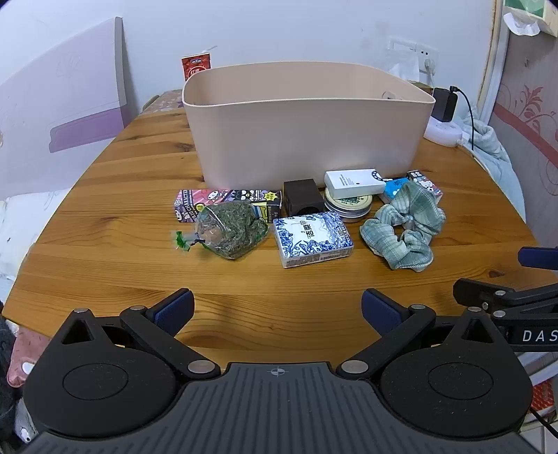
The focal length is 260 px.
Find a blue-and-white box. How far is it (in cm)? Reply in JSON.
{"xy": [312, 238], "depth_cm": 22.6}
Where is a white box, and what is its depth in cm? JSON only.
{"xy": [354, 182], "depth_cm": 25.9}
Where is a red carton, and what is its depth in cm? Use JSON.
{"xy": [196, 66], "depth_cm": 42.6}
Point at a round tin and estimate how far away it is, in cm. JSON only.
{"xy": [349, 206], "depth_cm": 25.7}
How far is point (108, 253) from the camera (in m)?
0.241
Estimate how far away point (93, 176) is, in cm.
35.1
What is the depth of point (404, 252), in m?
0.210
